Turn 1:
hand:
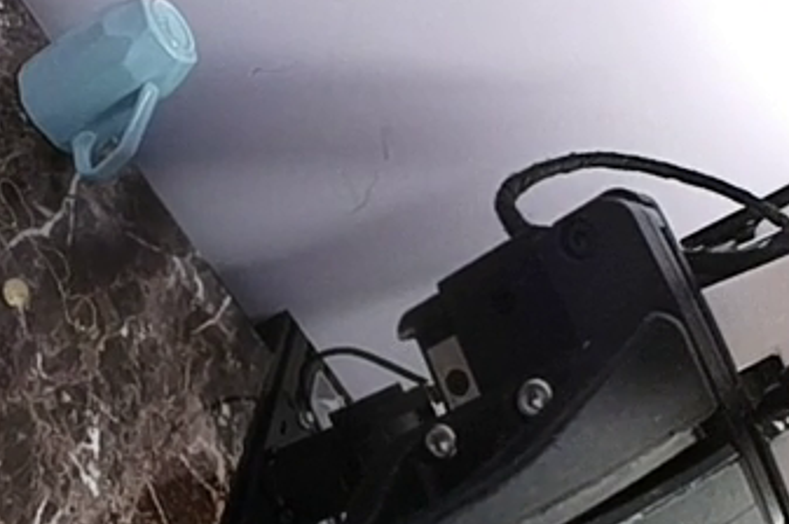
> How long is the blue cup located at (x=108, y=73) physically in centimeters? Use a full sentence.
The true length of the blue cup located at (x=108, y=73), not its pixel size, is 12.6 cm.
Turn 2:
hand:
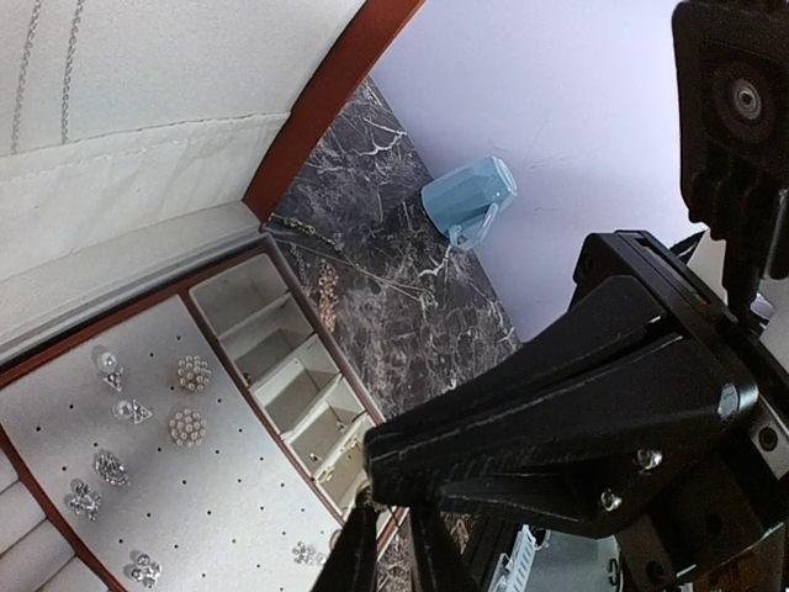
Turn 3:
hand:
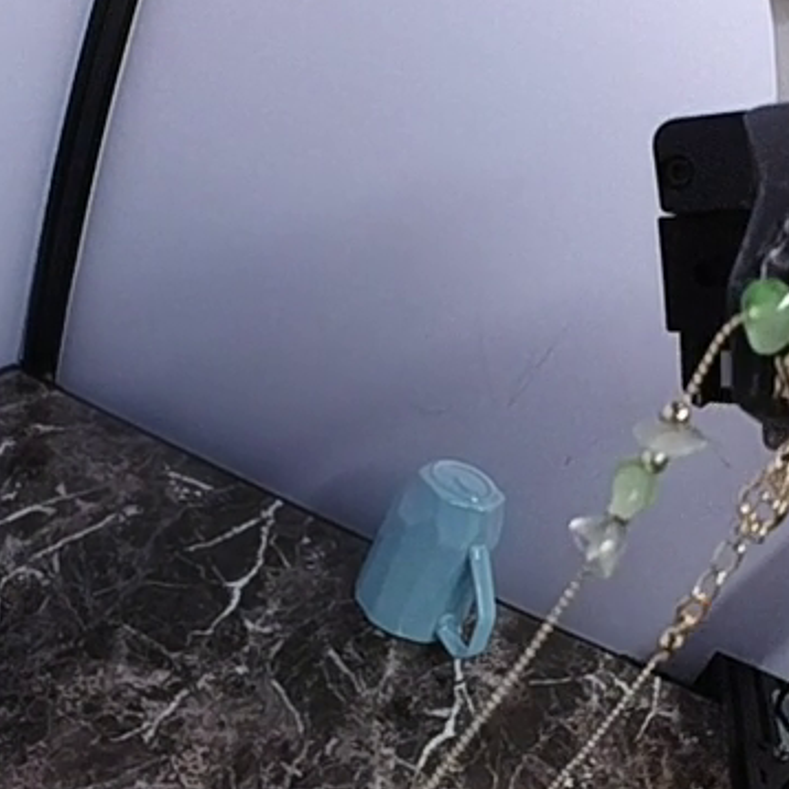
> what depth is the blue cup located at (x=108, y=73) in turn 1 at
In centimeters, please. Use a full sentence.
The blue cup located at (x=108, y=73) in turn 1 lies at roughly 50.5 cm from the camera.
